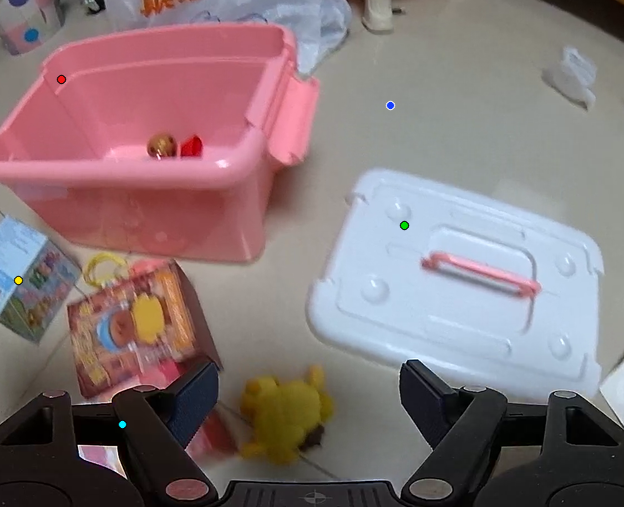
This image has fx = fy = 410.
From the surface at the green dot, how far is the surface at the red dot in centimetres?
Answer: 39.6 cm
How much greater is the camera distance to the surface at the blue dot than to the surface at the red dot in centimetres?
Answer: 13.2 cm
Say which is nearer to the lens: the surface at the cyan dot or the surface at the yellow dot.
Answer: The surface at the cyan dot
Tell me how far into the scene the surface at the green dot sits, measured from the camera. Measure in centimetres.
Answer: 38.1 cm
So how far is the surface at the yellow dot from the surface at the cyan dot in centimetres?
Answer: 32.1 cm
